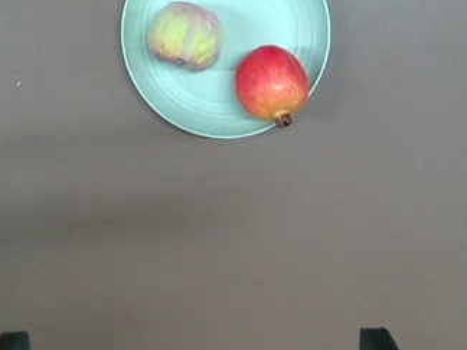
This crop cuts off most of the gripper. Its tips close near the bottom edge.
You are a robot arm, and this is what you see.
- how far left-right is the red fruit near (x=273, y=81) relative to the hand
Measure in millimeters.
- 55 mm right
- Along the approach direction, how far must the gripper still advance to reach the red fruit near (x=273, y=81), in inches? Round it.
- 16 in
